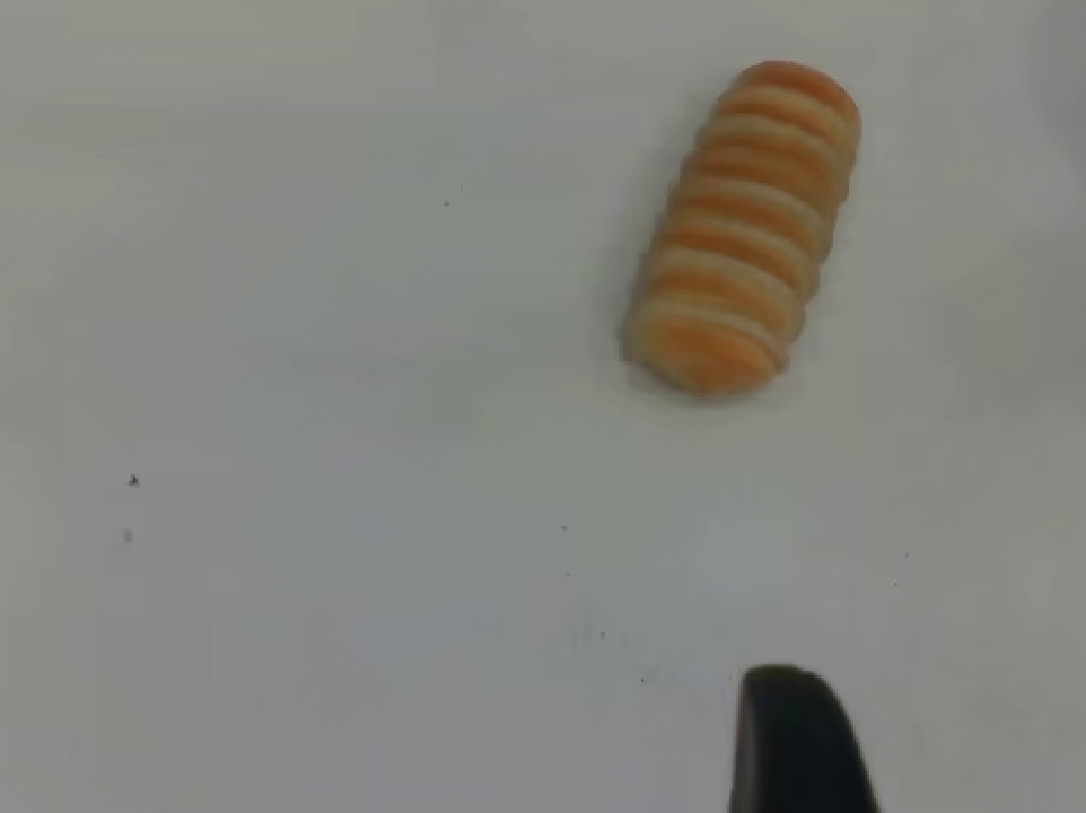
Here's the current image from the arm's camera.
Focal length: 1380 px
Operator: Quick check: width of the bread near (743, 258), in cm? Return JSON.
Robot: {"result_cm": 6.4}
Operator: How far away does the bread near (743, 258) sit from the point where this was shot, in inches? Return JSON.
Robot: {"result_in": 20.0}
